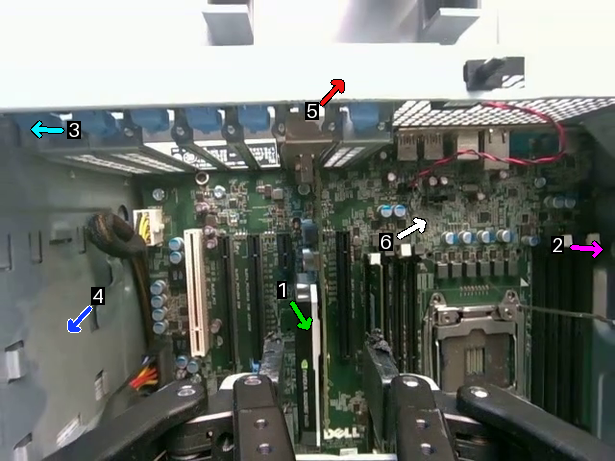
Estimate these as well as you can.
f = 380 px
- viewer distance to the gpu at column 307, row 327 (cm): 19.7
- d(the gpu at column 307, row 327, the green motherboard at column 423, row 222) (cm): 12.4
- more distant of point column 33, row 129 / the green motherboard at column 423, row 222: green motherboard at column 423, row 222
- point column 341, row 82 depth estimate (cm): 11.3
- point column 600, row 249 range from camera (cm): 27.0
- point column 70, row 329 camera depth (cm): 18.3
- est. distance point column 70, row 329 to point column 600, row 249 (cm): 34.0
